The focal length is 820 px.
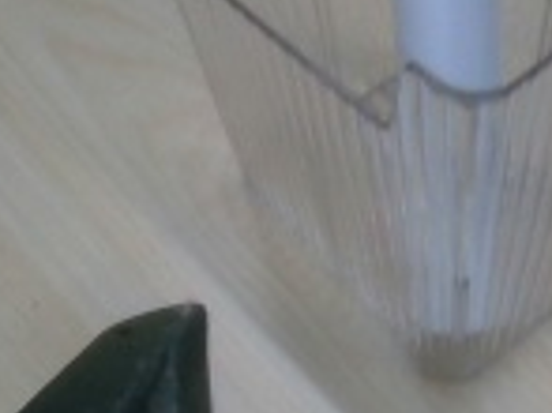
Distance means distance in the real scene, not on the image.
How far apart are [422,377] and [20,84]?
17.0 cm

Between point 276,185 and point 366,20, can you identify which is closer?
point 276,185

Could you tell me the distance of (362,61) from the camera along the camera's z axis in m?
0.253

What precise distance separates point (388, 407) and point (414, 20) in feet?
0.309

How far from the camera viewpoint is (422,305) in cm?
18.5

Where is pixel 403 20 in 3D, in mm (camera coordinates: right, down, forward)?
(29, -42, 186)

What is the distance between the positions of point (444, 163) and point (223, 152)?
13.8 centimetres

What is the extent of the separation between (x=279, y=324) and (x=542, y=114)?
0.114 m

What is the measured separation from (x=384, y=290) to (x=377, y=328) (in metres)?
0.021

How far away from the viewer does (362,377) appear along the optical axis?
0.209 metres

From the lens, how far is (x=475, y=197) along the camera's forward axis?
5.31 inches

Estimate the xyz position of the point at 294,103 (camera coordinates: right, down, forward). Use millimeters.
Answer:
(5, -21, 173)

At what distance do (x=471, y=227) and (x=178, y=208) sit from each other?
0.126 meters

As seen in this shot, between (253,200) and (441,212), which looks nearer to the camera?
(441,212)

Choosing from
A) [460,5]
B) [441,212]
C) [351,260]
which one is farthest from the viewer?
[351,260]

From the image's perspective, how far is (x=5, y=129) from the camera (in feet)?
0.923

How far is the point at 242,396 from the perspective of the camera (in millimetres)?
212

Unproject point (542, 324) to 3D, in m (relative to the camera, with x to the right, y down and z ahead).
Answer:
(0.071, 0.031, 0.209)

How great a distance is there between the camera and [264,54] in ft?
0.562

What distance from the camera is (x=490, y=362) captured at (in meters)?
0.202

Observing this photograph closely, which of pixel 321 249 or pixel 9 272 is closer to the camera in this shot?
pixel 321 249

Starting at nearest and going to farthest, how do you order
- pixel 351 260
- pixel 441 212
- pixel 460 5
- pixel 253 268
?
pixel 441 212 → pixel 460 5 → pixel 351 260 → pixel 253 268

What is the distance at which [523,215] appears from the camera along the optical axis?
0.495 feet
